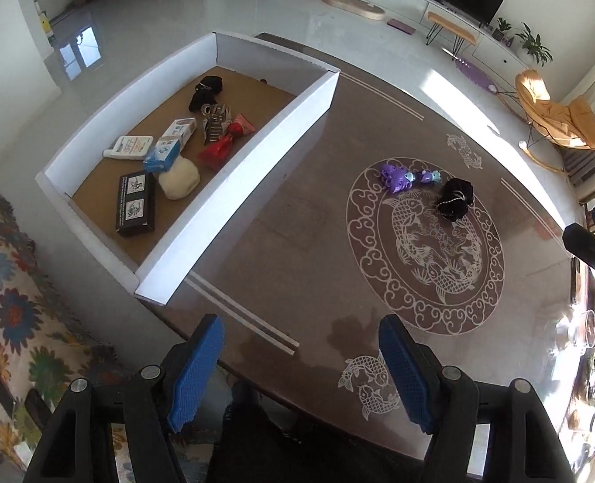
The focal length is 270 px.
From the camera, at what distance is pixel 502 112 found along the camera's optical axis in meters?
1.54

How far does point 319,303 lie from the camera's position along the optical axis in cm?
37.8

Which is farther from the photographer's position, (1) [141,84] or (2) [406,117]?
(2) [406,117]

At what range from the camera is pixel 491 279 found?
1.405 feet

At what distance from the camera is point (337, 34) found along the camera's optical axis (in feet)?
5.17

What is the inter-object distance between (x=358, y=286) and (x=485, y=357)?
294 mm

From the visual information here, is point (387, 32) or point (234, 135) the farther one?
point (387, 32)

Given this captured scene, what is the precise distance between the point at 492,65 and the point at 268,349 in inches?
119.07

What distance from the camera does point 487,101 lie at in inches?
60.88

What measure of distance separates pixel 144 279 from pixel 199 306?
4.38 inches

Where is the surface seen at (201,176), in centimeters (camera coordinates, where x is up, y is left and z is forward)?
(11.0, 16.1, 42.2)

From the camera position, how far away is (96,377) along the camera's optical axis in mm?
427

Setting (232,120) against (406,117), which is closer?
(232,120)

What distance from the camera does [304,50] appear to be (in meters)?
0.60

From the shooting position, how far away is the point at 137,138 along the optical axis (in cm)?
41.9

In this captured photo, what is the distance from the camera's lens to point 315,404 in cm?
32.6

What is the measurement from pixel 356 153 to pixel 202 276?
349mm

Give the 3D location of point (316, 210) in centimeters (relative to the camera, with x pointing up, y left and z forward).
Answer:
(4.9, -3.1, 42.9)

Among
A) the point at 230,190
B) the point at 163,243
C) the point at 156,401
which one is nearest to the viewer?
the point at 156,401

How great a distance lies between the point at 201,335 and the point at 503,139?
6.936 feet

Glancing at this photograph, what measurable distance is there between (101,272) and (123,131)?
0.60 m

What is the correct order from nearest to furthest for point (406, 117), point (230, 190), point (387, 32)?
point (230, 190) → point (406, 117) → point (387, 32)

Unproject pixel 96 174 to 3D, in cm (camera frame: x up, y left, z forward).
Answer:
(13.2, 38.7, 40.0)
